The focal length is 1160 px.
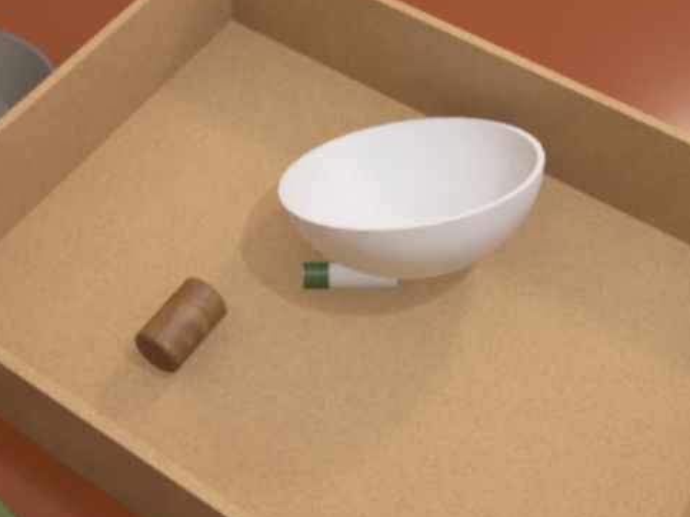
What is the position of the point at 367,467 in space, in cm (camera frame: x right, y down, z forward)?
(1.1, 10.1, 56.4)

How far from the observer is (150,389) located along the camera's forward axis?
58.3 cm

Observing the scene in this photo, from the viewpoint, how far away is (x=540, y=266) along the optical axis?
25.05 inches

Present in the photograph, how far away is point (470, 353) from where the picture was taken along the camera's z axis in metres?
0.603

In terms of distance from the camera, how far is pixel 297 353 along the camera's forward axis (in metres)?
0.599

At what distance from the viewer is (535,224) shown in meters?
0.652

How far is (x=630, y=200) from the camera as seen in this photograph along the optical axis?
2.131ft

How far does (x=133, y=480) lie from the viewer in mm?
513

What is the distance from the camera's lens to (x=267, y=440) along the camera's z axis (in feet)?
1.869

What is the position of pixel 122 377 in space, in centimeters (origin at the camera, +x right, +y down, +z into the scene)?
(-11.3, 6.1, 58.6)

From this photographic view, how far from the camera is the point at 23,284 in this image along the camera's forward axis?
2.021 ft

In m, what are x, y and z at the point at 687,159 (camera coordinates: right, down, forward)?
(0.176, -0.051, 0.604)
